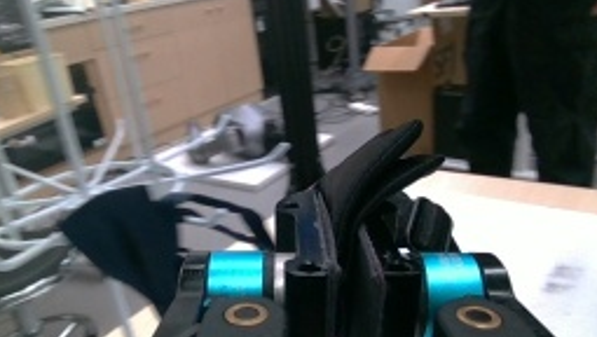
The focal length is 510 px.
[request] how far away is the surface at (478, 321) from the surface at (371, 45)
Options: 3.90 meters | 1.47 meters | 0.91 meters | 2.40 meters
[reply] 3.90 meters
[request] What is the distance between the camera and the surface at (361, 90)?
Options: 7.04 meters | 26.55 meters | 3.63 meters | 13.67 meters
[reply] 3.63 meters
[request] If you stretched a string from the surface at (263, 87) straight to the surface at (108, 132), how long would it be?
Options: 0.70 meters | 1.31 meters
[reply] 1.31 meters
